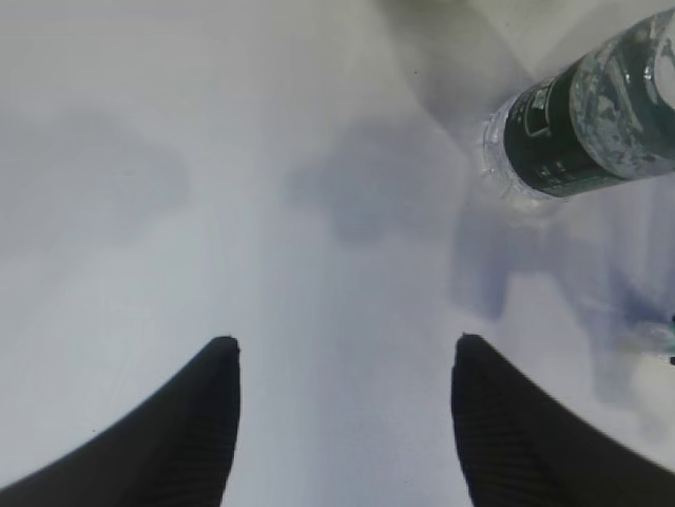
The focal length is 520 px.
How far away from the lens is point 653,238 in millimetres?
294

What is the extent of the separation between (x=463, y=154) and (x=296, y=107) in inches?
3.56

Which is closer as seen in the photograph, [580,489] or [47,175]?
[580,489]

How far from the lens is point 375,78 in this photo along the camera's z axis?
26.6cm

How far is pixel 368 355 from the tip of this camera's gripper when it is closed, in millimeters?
144

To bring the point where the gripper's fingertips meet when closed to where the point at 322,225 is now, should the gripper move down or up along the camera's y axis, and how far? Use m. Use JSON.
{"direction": "up", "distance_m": 0.037}

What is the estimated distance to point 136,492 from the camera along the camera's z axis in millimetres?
63

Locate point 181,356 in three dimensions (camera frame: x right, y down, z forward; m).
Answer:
(-0.073, 0.056, 0.244)

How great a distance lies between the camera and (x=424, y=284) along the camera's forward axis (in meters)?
0.267

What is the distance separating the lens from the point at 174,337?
9.60 inches

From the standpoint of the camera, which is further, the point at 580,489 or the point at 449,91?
the point at 449,91

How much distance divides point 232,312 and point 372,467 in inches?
4.11

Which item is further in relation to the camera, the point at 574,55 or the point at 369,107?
the point at 574,55

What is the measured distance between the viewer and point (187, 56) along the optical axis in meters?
0.248

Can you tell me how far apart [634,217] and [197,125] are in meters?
0.240

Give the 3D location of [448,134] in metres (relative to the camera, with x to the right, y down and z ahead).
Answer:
(0.058, -0.053, 0.272)

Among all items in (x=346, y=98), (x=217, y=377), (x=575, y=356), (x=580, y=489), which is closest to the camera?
(x=580, y=489)

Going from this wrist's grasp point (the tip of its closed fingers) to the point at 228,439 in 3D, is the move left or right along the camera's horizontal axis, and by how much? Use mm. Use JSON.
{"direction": "left", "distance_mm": 25}

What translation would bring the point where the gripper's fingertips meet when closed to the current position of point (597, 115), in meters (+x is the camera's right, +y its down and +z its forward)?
(0.092, -0.075, 0.069)

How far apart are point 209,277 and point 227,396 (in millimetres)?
148

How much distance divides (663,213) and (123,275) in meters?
0.289

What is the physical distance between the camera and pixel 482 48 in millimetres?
277

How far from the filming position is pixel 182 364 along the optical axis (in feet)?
0.801

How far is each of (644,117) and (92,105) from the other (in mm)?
225

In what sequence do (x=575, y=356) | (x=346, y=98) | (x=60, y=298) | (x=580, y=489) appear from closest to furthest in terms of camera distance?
(x=580, y=489)
(x=60, y=298)
(x=346, y=98)
(x=575, y=356)

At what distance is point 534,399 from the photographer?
0.294 feet

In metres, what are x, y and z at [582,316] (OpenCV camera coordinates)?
(0.133, 0.043, 0.284)
